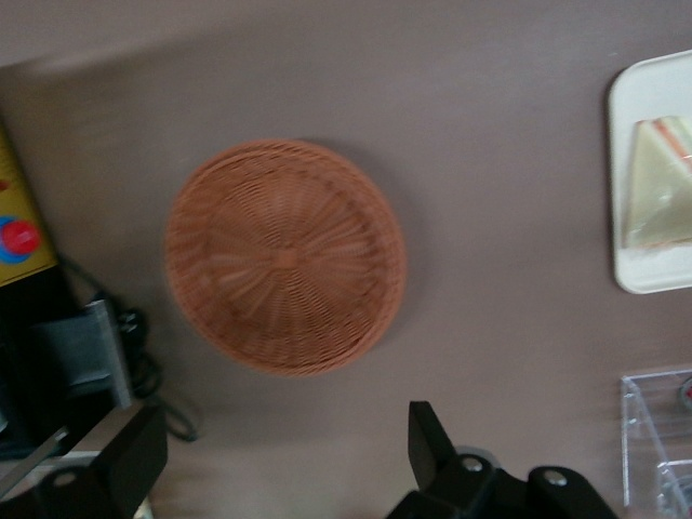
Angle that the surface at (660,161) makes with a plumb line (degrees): 90
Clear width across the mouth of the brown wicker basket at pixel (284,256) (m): 0.275
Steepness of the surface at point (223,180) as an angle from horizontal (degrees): 53
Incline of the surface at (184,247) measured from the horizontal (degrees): 53
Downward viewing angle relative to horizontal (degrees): 72
